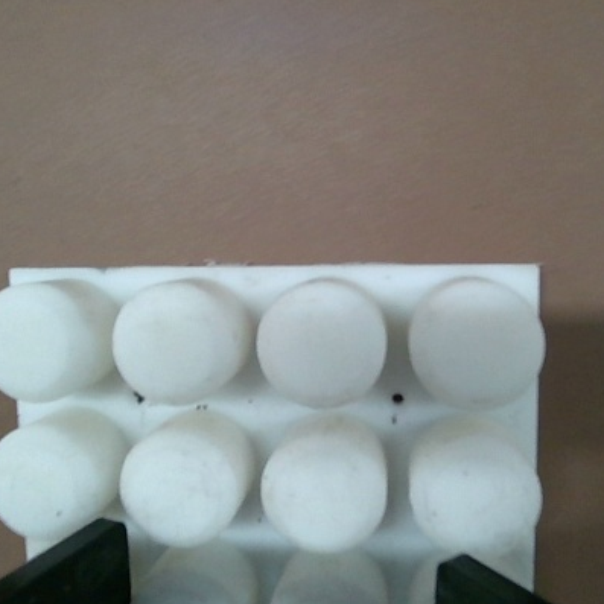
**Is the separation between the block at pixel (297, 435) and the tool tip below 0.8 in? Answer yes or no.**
no

